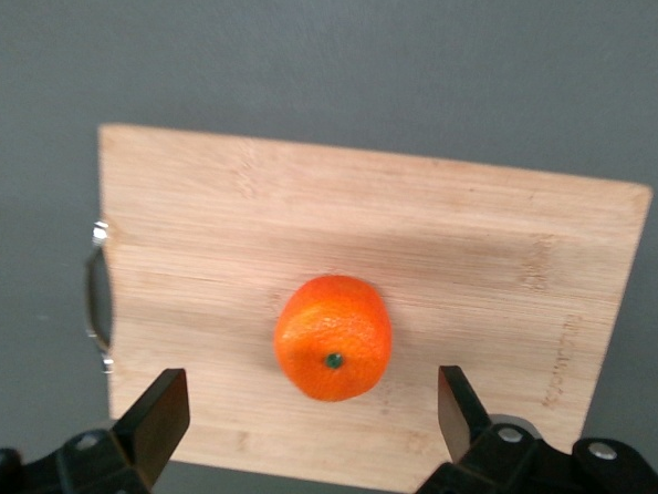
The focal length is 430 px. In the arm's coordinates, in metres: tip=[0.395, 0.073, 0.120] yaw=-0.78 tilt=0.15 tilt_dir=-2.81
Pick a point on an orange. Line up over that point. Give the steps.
Orange: at (332, 332)
Where the gripper would land: (329, 329)
Offset right in the image ≈ 0.002 m
Offset up in the image ≈ -0.002 m
Image right, in the arm's axes = (cos(yaw), sin(yaw)) = (cos(-0.78), sin(-0.78)) = (0.711, -0.703)
Image up, in the arm's axes = (-sin(yaw), cos(yaw)) = (0.703, 0.711)
Move = offset right × image right + offset up × image up = 0.002 × (0.711, -0.703) + (-0.002) × (0.703, 0.711) = (0.000, -0.003) m
New position = tip + move = (0.395, 0.073) + (0.000, -0.003) = (0.395, 0.070) m
Distance to move = √(0.000² + (-0.003)²) = 0.003 m
Lined up to begin with (within 0.02 m)? 0.003 < 0.02, so yes
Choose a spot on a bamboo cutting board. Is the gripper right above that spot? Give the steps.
Bamboo cutting board: at (499, 266)
Where the gripper would land: (329, 329)
Offset right in the image ≈ 0.101 m
Offset up in the image ≈ 0.016 m
Image right, in the arm's axes = (cos(yaw), sin(yaw)) = (cos(-0.78), sin(-0.78)) = (0.711, -0.703)
Image up, in the arm's axes = (-sin(yaw), cos(yaw)) = (0.703, 0.711)
Move = offset right × image right + offset up × image up = 0.101 × (0.711, -0.703) + 0.016 × (0.703, 0.711) = (0.083, -0.060) m
New position = tip + move = (0.395, 0.073) + (0.083, -0.060) = (0.478, 0.013) m
Distance to move = √(0.083² + (-0.060)²) = 0.102 m
Lined up (within 0.02 m)? 0.102 ≥ 0.02, so no
